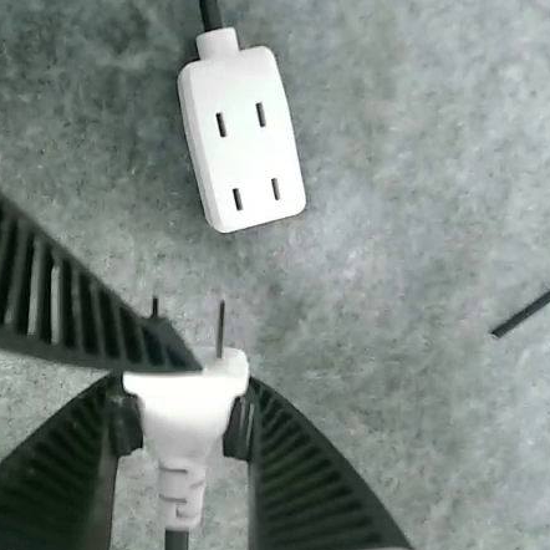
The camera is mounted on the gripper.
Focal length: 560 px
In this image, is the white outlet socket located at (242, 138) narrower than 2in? Yep
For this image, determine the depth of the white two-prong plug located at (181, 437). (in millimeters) 113mm
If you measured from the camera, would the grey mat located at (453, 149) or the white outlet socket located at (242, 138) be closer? The white outlet socket
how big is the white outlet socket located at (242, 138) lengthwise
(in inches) 2.2in
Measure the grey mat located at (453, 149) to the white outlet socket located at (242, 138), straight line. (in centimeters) 7.8cm
